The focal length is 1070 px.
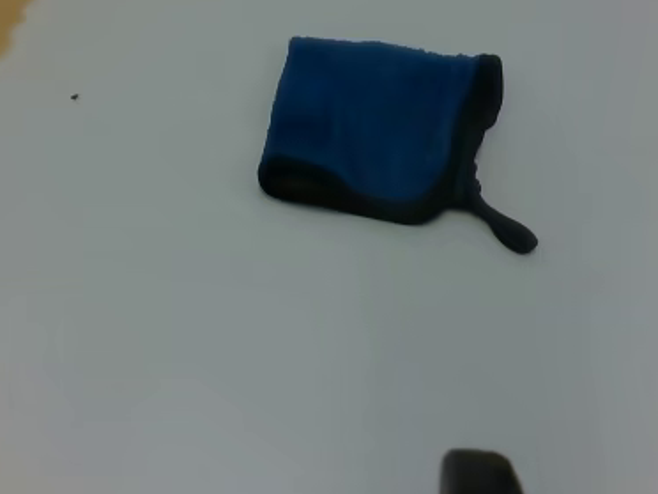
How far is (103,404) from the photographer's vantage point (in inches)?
19.35

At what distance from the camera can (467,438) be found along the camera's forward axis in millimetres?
488

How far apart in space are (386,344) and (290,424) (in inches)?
2.37

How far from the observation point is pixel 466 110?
56.1 centimetres

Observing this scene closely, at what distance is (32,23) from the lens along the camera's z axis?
1.992ft

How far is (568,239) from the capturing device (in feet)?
1.78

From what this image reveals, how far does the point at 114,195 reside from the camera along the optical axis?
55.0 cm

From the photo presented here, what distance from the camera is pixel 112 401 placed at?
49.3cm

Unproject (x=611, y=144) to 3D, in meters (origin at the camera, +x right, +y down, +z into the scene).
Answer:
(0.149, -0.054, 0.574)

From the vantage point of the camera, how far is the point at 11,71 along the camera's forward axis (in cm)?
58.9

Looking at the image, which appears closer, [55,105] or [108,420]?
[108,420]

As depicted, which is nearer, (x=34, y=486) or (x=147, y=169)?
(x=34, y=486)

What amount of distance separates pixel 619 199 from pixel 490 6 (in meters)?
0.14

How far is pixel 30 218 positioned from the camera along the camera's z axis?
1.775ft

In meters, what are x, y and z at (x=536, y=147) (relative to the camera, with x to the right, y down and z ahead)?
(0.110, -0.052, 0.571)

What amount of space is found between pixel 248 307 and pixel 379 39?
184 mm

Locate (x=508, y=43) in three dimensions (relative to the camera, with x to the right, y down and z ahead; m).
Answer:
(0.101, -0.115, 0.608)

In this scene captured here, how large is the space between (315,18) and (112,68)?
11.9 centimetres

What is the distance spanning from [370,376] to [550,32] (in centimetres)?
23.8

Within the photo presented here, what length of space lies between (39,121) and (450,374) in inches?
10.07

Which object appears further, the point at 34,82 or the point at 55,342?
the point at 34,82
